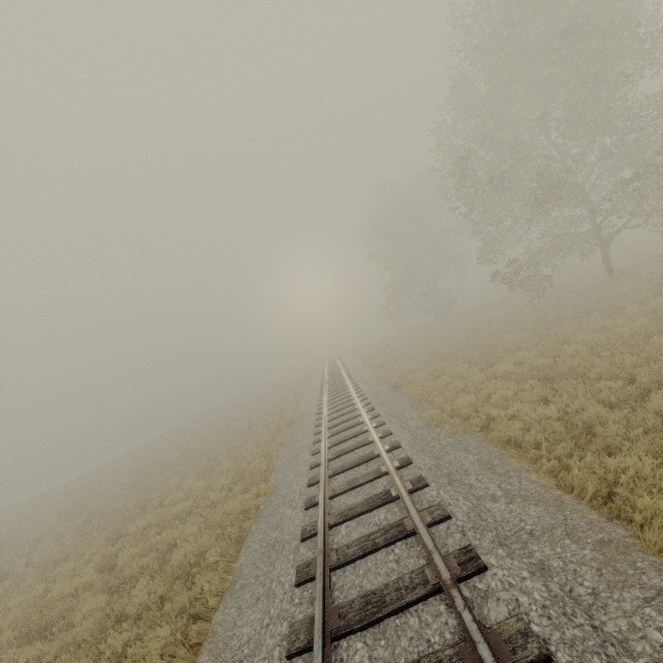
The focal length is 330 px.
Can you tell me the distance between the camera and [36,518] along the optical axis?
21.2 metres

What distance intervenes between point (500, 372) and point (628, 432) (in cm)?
543

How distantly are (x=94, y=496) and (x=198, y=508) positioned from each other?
14.9m

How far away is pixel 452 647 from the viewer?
3088 millimetres

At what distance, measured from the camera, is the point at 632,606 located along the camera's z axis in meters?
3.00

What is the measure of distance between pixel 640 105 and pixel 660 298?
32.7 feet

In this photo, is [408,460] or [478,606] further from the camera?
[408,460]

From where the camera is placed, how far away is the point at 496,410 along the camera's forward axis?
8188 mm

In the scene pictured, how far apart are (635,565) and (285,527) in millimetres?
5598

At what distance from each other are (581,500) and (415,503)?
2371 mm

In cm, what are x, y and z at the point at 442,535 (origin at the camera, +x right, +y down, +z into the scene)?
(156, 285, 464)

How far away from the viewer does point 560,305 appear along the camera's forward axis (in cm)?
1838

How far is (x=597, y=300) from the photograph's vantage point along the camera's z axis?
15516 millimetres

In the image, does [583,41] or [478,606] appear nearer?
[478,606]

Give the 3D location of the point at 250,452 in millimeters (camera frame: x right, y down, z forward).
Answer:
(-3745, 5558, 15266)

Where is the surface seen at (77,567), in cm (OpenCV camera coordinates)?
(-755, 700, 984)

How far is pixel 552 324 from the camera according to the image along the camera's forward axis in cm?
1464

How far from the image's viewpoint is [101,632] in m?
6.31

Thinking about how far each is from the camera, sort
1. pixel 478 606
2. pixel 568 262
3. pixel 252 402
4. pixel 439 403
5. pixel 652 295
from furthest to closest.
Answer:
pixel 568 262 > pixel 252 402 > pixel 652 295 > pixel 439 403 > pixel 478 606

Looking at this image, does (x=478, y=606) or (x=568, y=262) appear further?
(x=568, y=262)

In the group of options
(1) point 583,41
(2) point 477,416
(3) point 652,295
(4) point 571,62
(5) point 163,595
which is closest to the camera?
(5) point 163,595
